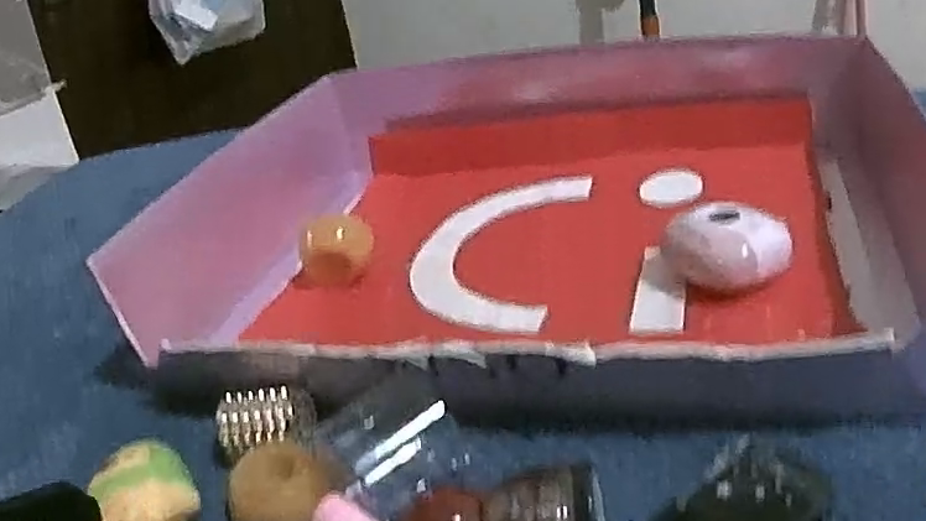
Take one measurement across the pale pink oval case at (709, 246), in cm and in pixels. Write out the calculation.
Actual size ≈ 5.3 cm
Opposite edges: (661, 242), (792, 255)
Apparent size = sqrt((792 - 661)^2 + (255 - 242)^2) = 132 px
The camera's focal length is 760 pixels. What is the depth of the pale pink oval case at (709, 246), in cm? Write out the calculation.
Distance = focal length * actual size / apparent size = 760 * 5.3 / 132 = 30.5 cm
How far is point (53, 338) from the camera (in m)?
0.365
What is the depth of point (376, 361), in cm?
24.0
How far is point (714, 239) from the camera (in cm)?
28.8
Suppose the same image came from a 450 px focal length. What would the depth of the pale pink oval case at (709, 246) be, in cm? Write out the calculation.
Distance = focal length * actual size / apparent size = 450 * 5.3 / 132 = 18.1 cm
